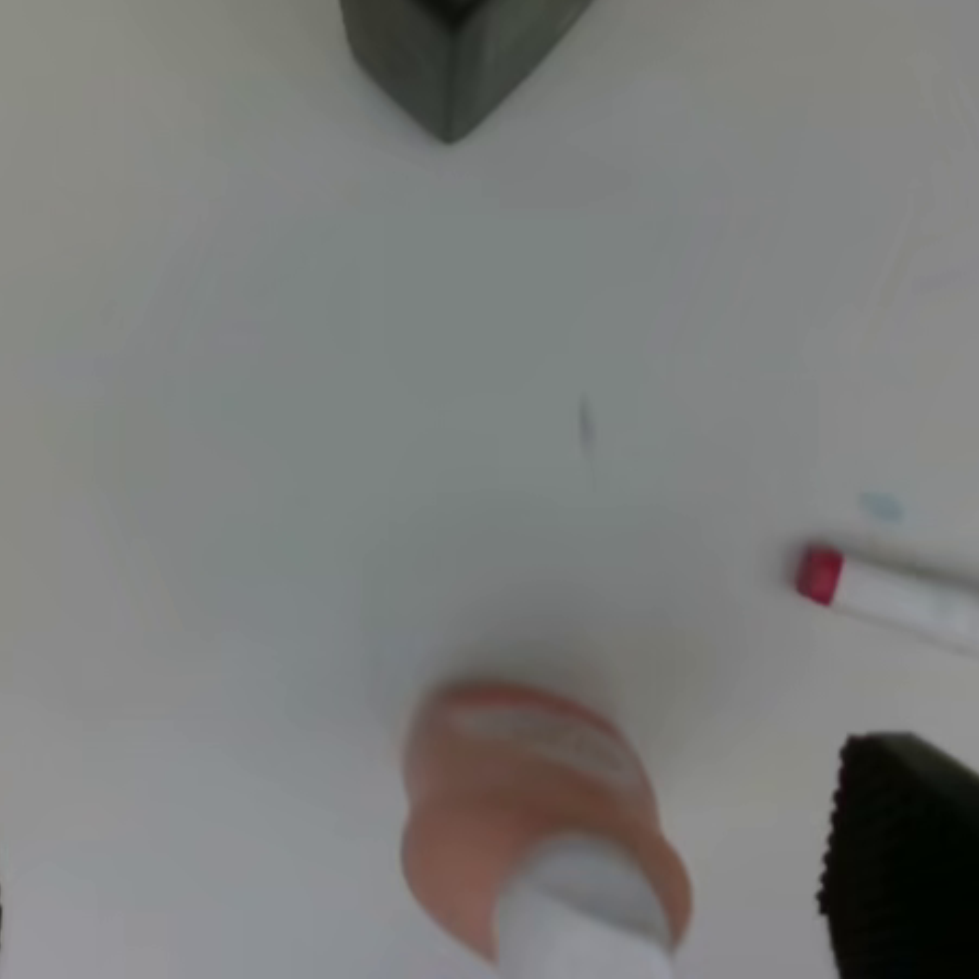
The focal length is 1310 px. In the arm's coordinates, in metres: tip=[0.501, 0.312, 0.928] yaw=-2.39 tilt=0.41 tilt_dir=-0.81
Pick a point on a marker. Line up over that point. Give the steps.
Marker: pixel (975, 621)
Spot straight below the gripper: (389, 596)
Offset right in the picture ≈ 0.131 m
Offset up in the picture ≈ -0.006 m
Picture right, in the arm's axes = (cos(yaw), sin(yaw)) = (cos(-2.39), sin(-2.39)) = (-0.731, -0.683)
Picture up, in the arm's axes = (-sin(yaw), cos(yaw)) = (0.683, -0.731)
Move = offset right · picture right + offset up · picture up = 0.131 · (-0.731, -0.683) + (-0.006) · (0.683, -0.731) = (-0.100, -0.085) m
New position = tip + move = (0.501, 0.312) + (-0.100, -0.085) = (0.401, 0.227) m
Distance to move = √((-0.100)² + (-0.085)²) = 0.131 m
Lined up before the move (within 0.02 m)? 0.131 ≥ 0.02, so no
